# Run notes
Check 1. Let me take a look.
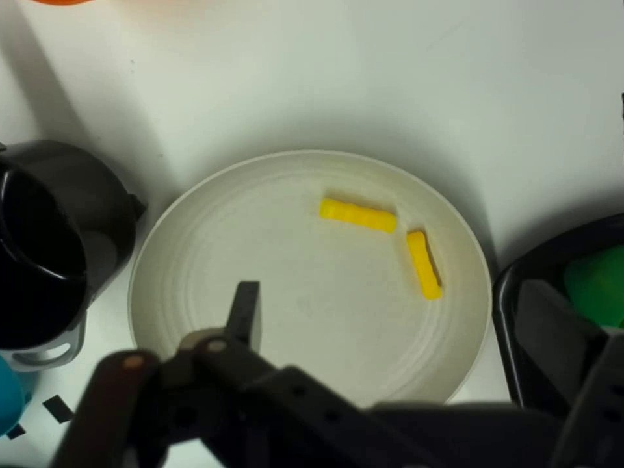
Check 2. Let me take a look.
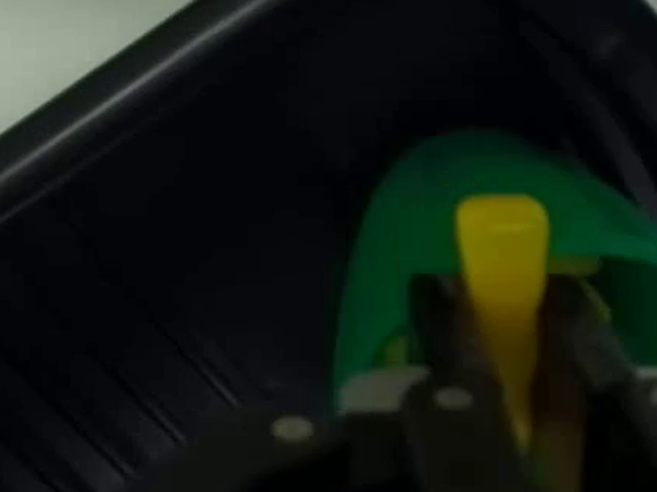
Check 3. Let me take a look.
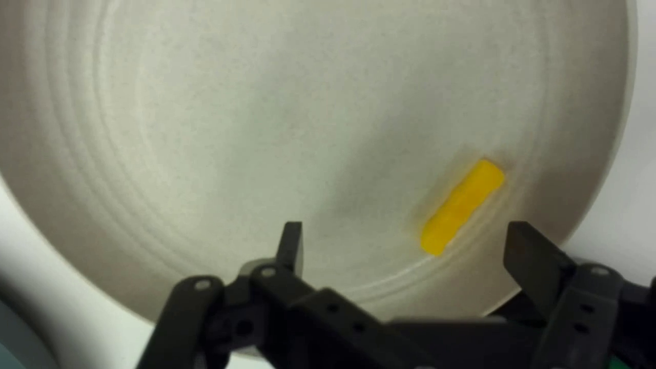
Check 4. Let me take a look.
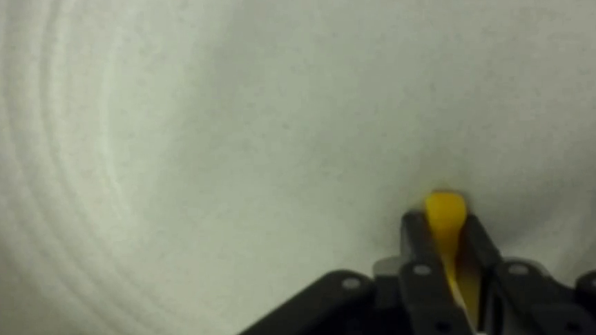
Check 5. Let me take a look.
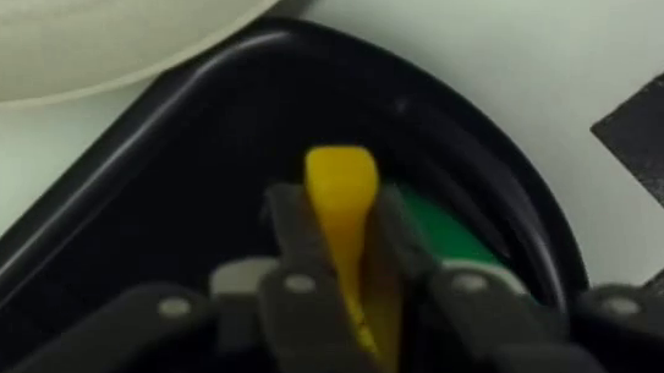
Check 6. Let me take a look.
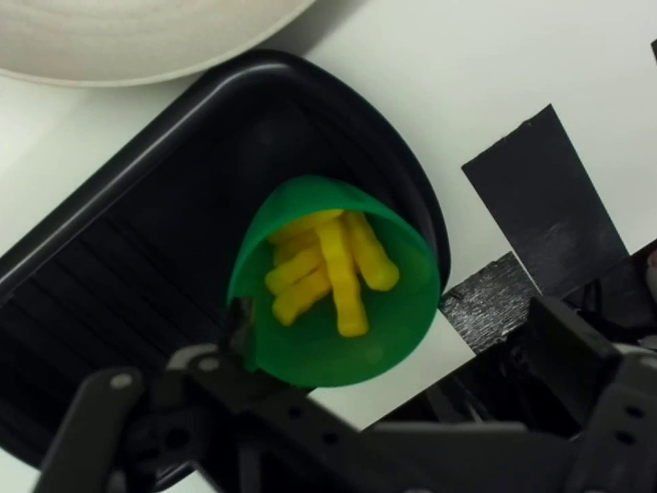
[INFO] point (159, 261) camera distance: 25 centimetres
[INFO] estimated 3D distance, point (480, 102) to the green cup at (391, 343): 12 centimetres
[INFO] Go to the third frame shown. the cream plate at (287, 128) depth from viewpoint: 17 centimetres
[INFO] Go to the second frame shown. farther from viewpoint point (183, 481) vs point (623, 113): point (623, 113)
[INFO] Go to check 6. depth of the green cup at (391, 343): 21 centimetres
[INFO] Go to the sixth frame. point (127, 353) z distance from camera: 27 centimetres
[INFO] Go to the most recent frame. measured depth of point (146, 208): 24 centimetres
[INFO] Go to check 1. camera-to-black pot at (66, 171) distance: 27 centimetres
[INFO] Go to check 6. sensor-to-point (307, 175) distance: 24 centimetres
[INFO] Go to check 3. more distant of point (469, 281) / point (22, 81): point (469, 281)
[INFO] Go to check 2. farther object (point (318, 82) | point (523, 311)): point (318, 82)
